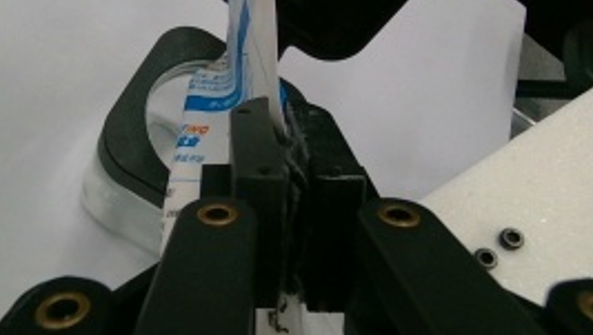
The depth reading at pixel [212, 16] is 30.5 centimeters.
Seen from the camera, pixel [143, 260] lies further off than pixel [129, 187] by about 6.5 centimeters.
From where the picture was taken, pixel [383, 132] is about 34.1 centimeters away.
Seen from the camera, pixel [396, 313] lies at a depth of 6.6 centimeters.
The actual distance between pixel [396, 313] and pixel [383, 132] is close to 28.2 centimeters.
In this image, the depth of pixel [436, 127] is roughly 36.8 centimeters.
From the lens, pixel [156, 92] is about 17.9 centimeters away.
